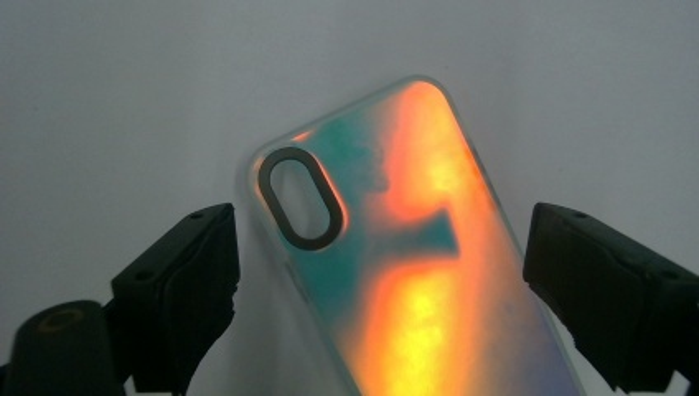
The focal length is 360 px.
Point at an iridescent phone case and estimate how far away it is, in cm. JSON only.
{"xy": [411, 248], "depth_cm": 13.3}
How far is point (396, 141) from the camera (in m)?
0.131
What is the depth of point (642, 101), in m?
0.151
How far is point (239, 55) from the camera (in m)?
0.121
